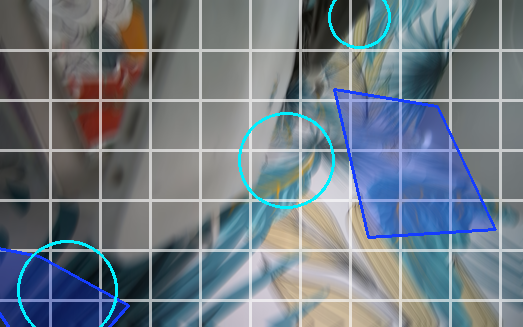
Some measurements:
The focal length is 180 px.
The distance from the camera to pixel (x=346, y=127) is 95.1 centimeters.
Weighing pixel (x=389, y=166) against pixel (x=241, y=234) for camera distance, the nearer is pixel (x=241, y=234).
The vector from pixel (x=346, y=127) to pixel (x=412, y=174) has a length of 44.3 centimeters.
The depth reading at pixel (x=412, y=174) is 56.4 centimeters.
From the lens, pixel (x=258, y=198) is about 35.5 centimeters away.
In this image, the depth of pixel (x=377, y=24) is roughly 79.0 centimeters.
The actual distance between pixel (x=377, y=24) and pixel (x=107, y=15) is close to 97.9 centimeters.
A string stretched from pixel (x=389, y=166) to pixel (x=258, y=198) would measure 49.6 centimeters.
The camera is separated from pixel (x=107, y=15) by 18.5 centimeters.
